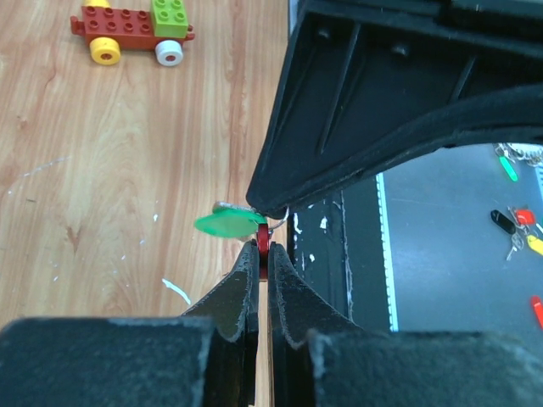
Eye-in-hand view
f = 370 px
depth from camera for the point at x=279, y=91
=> 14.5 centimetres.
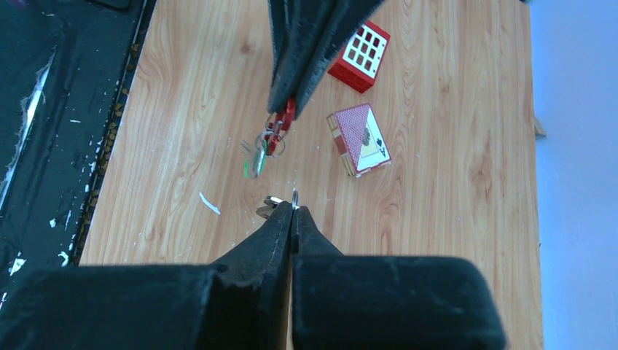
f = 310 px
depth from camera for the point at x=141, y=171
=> 33.9 centimetres.
